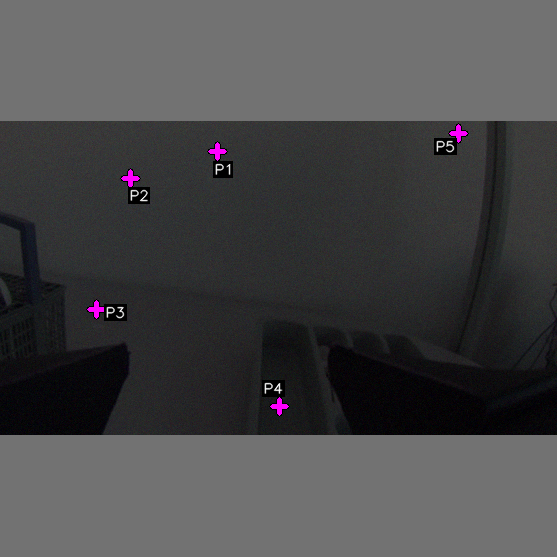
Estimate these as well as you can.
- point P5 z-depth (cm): 78.7
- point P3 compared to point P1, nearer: point P3
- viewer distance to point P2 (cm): 72.2
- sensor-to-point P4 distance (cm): 39.5
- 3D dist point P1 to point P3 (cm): 46.4
